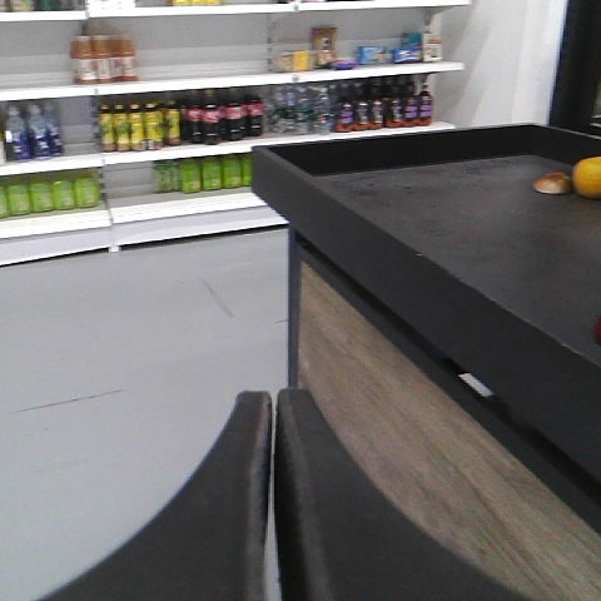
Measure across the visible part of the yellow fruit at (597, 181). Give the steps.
True span ≈ 7.6 cm
Endpoints: (597, 157), (597, 198)
Span in the image = 198 - 157 = 41 px
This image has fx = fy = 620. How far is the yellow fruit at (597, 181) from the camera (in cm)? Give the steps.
Depth = focal length * true span / span in the image = 620 * 7.6 / 41 = 114.9 cm
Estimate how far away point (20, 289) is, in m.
2.488
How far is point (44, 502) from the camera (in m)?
1.403
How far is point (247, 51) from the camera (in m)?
3.091
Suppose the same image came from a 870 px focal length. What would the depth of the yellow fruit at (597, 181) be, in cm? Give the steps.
Depth = focal length * true span / span in the image = 870 * 7.6 / 41 = 161.3 cm
